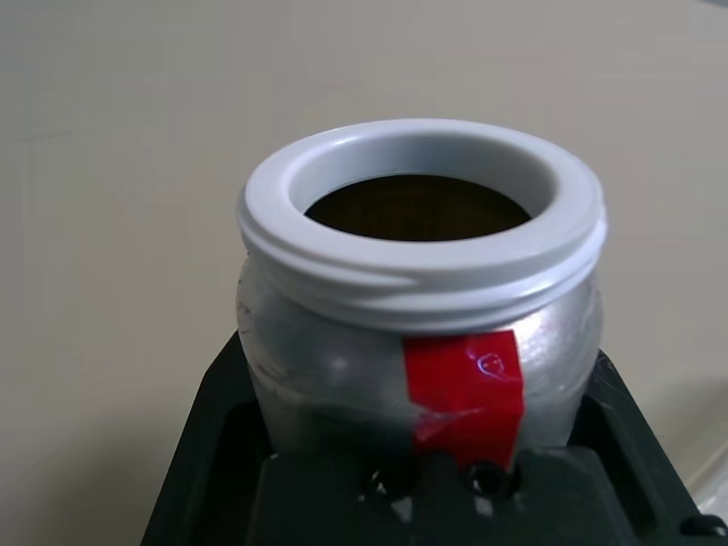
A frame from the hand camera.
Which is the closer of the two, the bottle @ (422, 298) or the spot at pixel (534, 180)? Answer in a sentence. Looking at the bottle @ (422, 298) and the spot at pixel (534, 180), what sits nearer the lens is the bottle @ (422, 298).
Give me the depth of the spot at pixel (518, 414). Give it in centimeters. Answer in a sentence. The z-distance from the camera to the spot at pixel (518, 414) is 6.3 centimetres.
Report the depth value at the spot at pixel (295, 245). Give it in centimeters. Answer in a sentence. The distance between the lens and the spot at pixel (295, 245) is 6.4 centimetres.
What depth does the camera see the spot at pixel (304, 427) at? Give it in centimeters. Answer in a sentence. Along the camera's viewing axis, the spot at pixel (304, 427) is 6.9 centimetres out.
